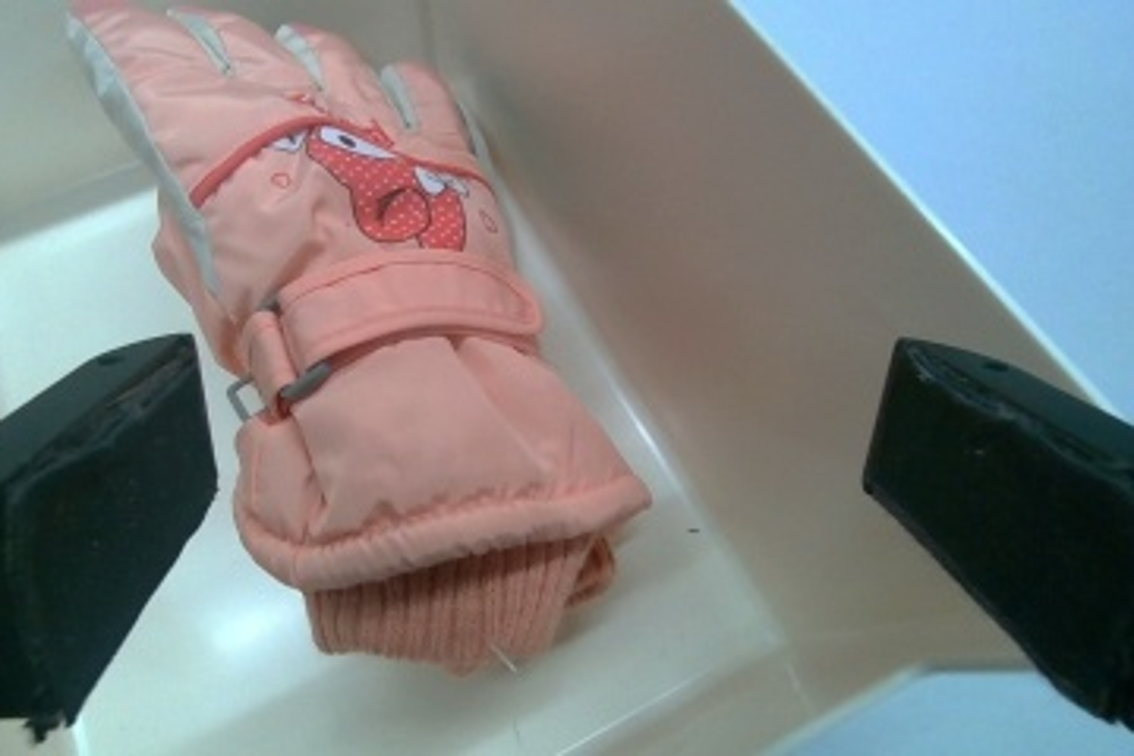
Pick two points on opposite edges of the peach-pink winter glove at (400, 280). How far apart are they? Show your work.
Real size ≈ 7.9 cm
Opposite edges: (223, 368), (506, 228)
Size in the image = sqrt((506 - 223)^2 + (368 - 228)^2) = 316 px
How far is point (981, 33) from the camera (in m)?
0.320
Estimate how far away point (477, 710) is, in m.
0.203
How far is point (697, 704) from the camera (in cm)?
20.1
